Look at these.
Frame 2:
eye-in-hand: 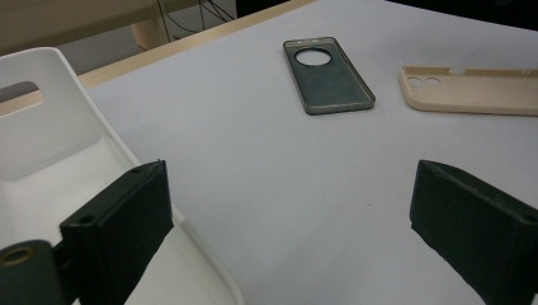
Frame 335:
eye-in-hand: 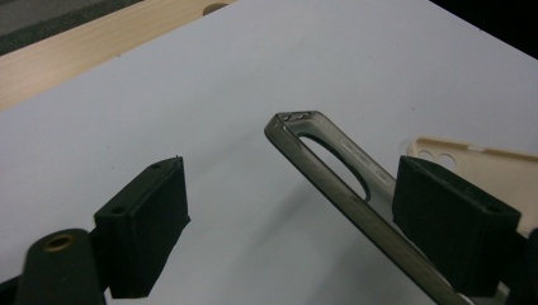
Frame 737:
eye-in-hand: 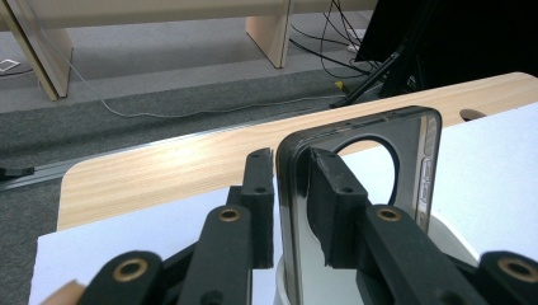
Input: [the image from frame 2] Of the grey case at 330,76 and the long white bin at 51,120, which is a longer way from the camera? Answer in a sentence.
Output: In terms of distance to the camera, between the grey case at 330,76 and the long white bin at 51,120 the larger belongs to the grey case.
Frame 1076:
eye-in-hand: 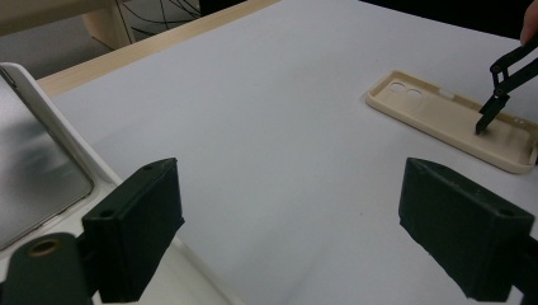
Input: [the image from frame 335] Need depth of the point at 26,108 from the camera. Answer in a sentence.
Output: Seen from the camera, the point at 26,108 lies at a depth of 24.9 centimeters.
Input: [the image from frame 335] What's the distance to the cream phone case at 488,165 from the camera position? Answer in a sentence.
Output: The distance from the camera to the cream phone case at 488,165 comes out to 26.7 centimeters.
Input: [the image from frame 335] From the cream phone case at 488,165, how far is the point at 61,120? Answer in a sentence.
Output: The distance of the cream phone case at 488,165 from the point at 61,120 is about 40.5 centimeters.
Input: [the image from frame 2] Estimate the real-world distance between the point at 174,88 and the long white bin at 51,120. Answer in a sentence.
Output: The point at 174,88 and the long white bin at 51,120 are 13.7 centimeters apart.
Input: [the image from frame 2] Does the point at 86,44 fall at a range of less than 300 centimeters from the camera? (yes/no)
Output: Yes.
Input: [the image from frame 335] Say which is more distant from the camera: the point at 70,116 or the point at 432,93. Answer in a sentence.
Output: Between the point at 432,93 and the point at 70,116, the one that lies farther from the camera is the point at 432,93.
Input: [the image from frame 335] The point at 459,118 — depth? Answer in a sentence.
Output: The distance from the camera to the point at 459,118 comes out to 29.7 centimeters.
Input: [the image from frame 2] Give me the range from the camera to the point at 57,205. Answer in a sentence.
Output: The range from the camera to the point at 57,205 is 22.6 centimeters.
